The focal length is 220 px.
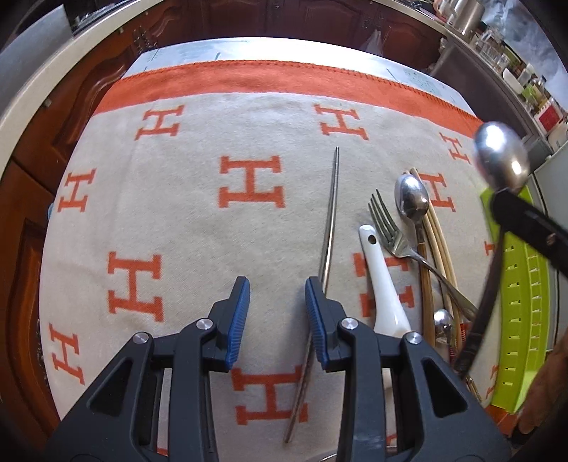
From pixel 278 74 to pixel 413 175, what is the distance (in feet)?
0.600

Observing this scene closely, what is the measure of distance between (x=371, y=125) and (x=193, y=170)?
0.174 metres

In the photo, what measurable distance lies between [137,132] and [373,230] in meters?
0.226

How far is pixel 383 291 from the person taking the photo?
0.124 meters

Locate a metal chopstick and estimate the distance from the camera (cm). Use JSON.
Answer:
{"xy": [331, 220], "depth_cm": 15.1}

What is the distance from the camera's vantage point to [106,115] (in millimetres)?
174

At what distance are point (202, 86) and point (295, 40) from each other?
0.202 m

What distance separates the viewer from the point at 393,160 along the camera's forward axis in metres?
0.178

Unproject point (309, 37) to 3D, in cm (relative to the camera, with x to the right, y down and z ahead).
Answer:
(12.6, -75.2, 64.4)

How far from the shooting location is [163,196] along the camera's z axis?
14.6 centimetres

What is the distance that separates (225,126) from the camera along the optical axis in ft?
0.567

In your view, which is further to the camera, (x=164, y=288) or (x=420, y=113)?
(x=420, y=113)

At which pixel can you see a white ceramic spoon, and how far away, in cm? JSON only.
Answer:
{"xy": [382, 281], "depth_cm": 12.8}

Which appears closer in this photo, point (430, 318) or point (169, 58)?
point (430, 318)

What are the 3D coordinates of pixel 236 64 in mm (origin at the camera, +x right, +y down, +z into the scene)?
(-51, -195, 214)

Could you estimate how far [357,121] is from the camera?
19.2cm

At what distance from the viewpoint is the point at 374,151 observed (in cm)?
17.9

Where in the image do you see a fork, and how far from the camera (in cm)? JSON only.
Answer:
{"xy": [392, 234], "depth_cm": 14.9}

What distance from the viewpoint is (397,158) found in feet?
0.590

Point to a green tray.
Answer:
(525, 301)

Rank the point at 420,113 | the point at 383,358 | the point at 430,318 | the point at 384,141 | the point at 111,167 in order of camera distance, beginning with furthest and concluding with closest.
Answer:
the point at 420,113 → the point at 384,141 → the point at 111,167 → the point at 430,318 → the point at 383,358

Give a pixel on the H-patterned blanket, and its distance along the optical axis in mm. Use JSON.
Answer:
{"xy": [184, 220], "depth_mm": 141}

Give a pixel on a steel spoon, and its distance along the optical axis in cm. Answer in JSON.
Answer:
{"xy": [412, 199], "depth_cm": 15.3}
